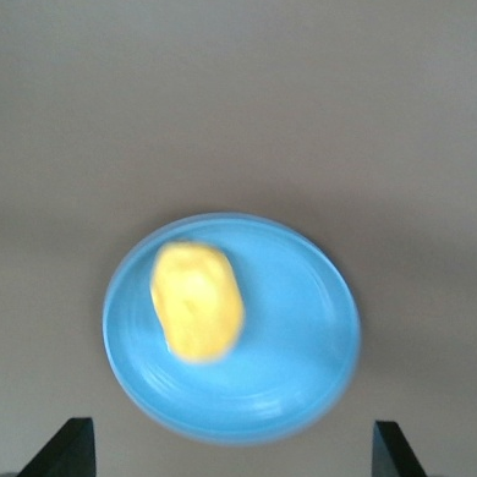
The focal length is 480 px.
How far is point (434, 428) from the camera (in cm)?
41.5
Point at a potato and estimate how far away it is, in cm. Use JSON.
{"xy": [196, 302], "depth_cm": 31.8}
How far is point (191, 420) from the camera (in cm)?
40.4
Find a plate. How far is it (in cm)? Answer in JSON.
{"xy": [292, 368], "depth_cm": 39.1}
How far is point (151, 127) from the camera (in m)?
0.332
